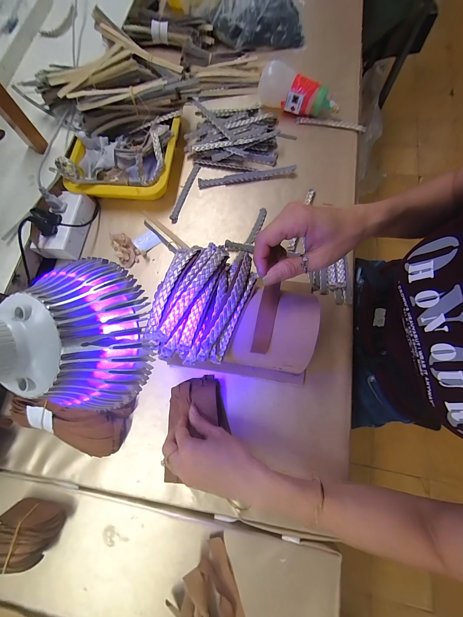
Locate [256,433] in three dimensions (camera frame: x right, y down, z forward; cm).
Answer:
(3.6, 18.1, 36.2)

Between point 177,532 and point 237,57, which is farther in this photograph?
point 237,57

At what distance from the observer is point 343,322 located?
397mm

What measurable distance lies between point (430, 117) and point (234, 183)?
1574 mm

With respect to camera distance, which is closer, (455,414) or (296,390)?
(455,414)

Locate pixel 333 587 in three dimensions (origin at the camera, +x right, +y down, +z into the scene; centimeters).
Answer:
(12.6, 34.5, 30.8)

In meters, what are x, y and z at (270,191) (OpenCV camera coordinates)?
(0.074, -0.226, 0.480)

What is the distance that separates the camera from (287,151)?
1.621 feet

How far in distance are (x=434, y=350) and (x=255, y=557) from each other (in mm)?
342

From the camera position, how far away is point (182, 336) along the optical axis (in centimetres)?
27.4

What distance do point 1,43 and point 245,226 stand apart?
0.766 metres

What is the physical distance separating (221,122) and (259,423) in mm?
552

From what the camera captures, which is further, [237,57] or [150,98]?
[237,57]

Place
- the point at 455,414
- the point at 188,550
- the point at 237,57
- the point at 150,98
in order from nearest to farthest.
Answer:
1. the point at 455,414
2. the point at 188,550
3. the point at 150,98
4. the point at 237,57

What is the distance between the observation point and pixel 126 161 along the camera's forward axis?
1.533ft

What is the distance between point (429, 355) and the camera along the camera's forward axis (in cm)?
25.4

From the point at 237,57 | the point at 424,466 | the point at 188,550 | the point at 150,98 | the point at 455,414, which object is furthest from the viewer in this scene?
the point at 424,466

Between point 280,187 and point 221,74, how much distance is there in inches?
11.87

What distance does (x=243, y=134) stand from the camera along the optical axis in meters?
0.476

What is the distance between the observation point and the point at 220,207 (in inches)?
18.48

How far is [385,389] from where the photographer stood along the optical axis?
0.406 meters

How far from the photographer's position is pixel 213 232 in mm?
463

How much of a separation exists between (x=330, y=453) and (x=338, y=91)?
70.3 centimetres
